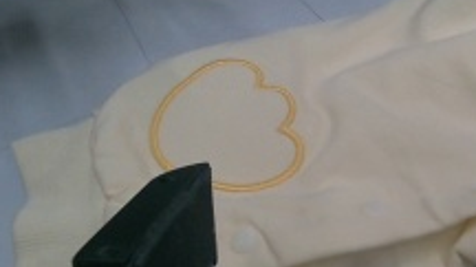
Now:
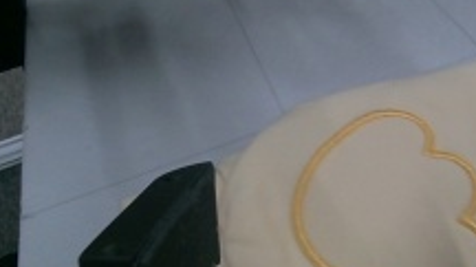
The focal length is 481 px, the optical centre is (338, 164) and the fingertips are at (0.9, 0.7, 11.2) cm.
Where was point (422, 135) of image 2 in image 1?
[253, 75]
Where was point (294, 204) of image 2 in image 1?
[151, 131]
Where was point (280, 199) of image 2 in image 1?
[139, 127]
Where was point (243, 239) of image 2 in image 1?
[106, 153]
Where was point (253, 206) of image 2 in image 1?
[116, 133]
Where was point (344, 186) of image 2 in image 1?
[190, 115]
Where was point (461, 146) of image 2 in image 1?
[284, 80]
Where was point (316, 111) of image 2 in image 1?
[169, 65]
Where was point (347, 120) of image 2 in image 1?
[193, 69]
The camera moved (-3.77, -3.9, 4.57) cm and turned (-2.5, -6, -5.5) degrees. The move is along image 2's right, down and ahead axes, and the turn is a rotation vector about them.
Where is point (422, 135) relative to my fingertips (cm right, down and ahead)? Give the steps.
Match in image 1: (253, 75)
Lens distortion: small
Without the rotation = (253, 75) rotated by (2.5, 6, 5.5) degrees = (313, 49)
Shift in x = 313 − 422 = -109 px
Pixels from centre = 313 − 338 = -25 px
Depth = (focal length × move right − pixels from centre × move ahead) / shift = (481 × (-3.77) − (-25) × 4.57) / (-109) = (-1813.37 − (-114.25)) / (-109) = -1699.12 / (-109) = 15.6 cm
Right of the camera = (x − centre x) × depth / focal length = (422 − 338) × 15.6 / 481 = 2.7 cm
Down from the camera = (y − centre y) × depth / focal length = (135 − 164) × 15.6 / 481 = -0.9 cm
From the fingertips = (right, down, depth) − fingertips = (2.7, -0.9, 15.6) − (0.9, 0.7, 11.2) = (1.8, -1.6, 4.4) cm
Between the fingers? no
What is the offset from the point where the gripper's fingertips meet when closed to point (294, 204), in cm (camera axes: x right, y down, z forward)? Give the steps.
Match in image 1: (151, 131)
Lens distortion: small
Without the rotation = (151, 131) rotated by (2.5, 6, 5.5) degrees = (211, 96)
Shift in y = 96 − 204 = -108 px
Pixels from centre = 96 − 164 = -68 px
Depth = (focal length × move down − pixels from centre × move ahead) / shift = (481 × (-3.9) − (-68) × 4.57) / (-108) = (-1875.9 − (-310.76)) / (-108) = -1565.14 / (-108) = 14.5 cm
Right of the camera = (x − centre x) × depth / focal length = (294 − 338) × 14.5 / 481 = -1.3 cm
Down from the camera = (y − centre y) × depth / focal length = (204 − 164) × 14.5 / 481 = 1.2 cm
From the fingertips = (right, down, depth) − fingertips = (-1.3, 1.2, 14.5) − (0.9, 0.7, 11.2) = (-2.2, 0.5, 3.3) cm
Between the fingers? no
